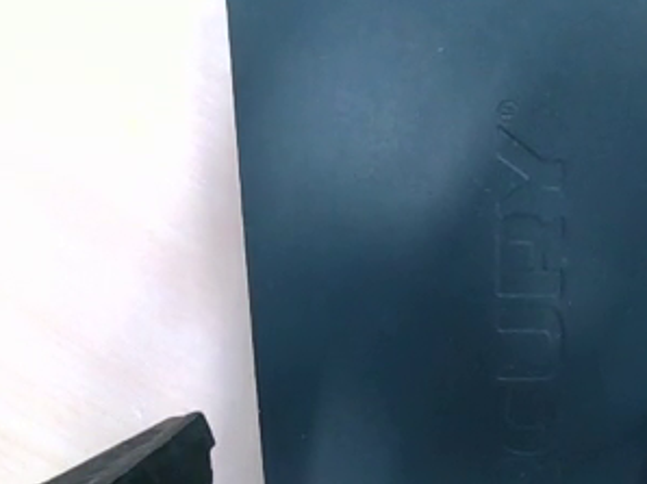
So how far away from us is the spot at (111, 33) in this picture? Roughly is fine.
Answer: 18 cm.
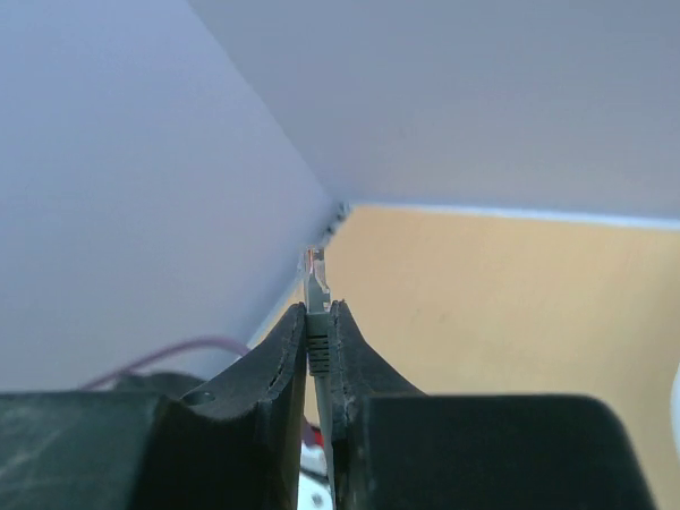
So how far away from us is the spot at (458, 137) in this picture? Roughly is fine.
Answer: 49 cm.
